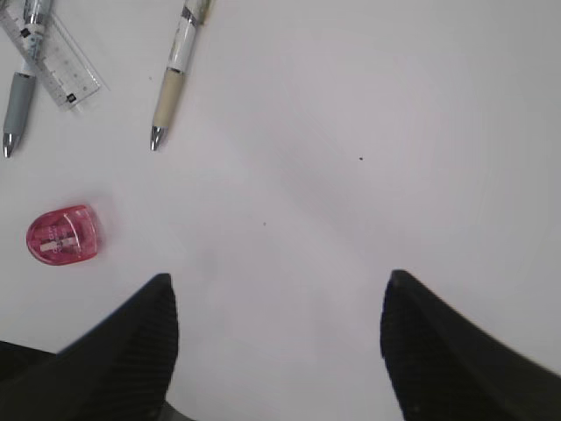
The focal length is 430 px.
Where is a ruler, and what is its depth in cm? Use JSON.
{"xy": [63, 69], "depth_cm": 28.6}
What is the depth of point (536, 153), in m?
0.30
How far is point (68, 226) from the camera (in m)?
0.28
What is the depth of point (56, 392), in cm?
6.7
